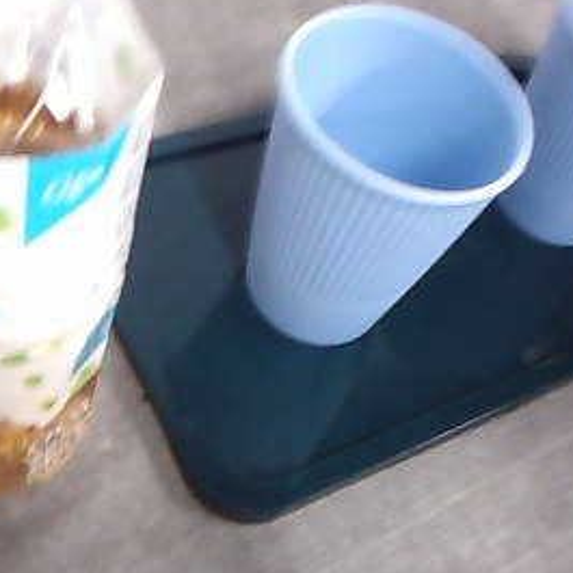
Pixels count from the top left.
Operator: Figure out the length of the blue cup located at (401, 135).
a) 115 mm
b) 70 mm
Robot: a
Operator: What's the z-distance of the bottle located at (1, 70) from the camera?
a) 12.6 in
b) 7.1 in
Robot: b
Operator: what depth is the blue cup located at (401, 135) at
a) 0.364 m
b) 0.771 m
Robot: a
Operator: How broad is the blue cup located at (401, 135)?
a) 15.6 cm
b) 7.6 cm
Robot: b
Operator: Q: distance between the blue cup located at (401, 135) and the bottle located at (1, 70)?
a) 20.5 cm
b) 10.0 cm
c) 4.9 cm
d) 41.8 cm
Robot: a
